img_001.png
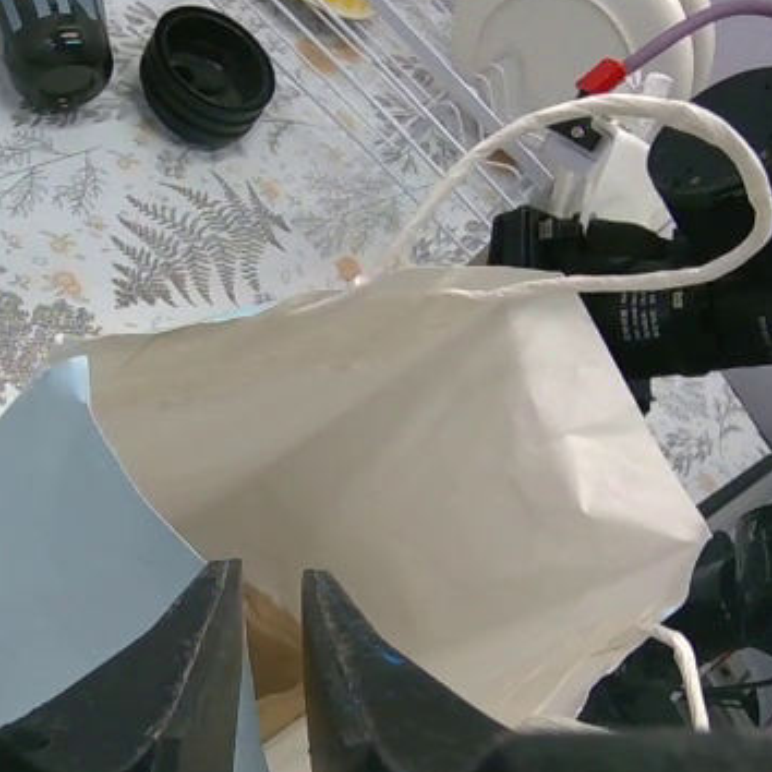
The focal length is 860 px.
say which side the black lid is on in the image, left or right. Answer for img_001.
left
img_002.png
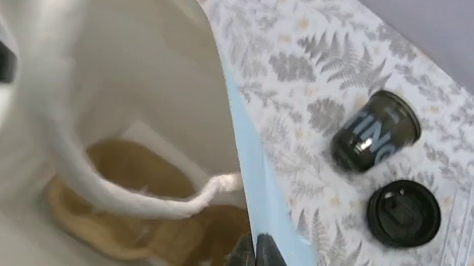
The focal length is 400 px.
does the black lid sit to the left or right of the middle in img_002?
right
